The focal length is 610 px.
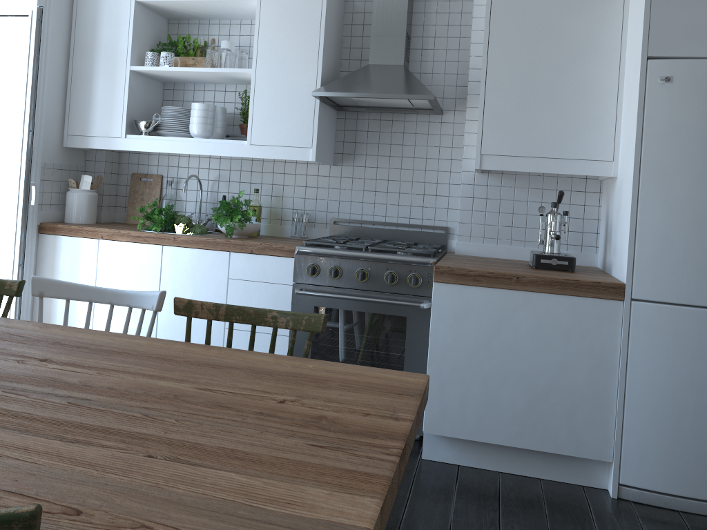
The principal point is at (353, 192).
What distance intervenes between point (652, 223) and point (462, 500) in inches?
52.6

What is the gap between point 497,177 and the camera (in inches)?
130

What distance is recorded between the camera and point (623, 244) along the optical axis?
8.51 ft

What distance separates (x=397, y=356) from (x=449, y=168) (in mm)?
1154

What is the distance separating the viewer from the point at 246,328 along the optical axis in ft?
10.6

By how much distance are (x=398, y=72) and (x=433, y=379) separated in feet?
5.25

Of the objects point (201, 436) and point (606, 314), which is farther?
point (606, 314)

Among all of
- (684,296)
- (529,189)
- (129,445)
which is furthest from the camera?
(529,189)

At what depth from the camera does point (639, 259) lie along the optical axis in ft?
8.13

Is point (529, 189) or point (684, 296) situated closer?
point (684, 296)

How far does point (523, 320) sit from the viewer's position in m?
2.58

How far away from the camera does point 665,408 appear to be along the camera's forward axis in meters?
2.43

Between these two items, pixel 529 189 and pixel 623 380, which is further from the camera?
pixel 529 189

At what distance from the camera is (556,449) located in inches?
100

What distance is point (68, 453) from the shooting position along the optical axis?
978 mm

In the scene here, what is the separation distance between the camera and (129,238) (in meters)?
3.38

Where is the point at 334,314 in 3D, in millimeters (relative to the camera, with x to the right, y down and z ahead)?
(-92, 593, 2960)

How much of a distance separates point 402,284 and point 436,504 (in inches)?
37.1

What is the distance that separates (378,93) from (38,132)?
1942mm

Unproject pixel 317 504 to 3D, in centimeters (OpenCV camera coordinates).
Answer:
(-5, 45, 87)

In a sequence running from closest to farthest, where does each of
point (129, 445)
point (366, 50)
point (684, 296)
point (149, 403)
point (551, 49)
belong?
point (129, 445), point (149, 403), point (684, 296), point (551, 49), point (366, 50)

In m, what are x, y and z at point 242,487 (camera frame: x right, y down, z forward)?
(-0.16, 0.44, 0.90)

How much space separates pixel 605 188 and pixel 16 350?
2.67m
